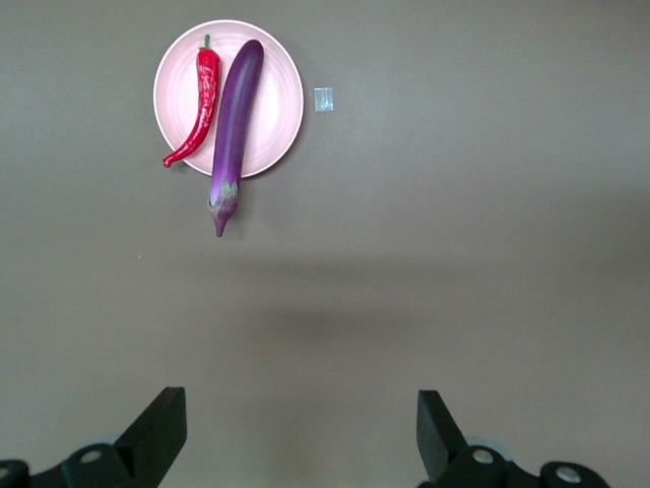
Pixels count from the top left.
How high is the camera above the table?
55.3 cm
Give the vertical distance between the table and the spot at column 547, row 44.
0.0 cm
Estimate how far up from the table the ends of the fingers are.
40.2 cm
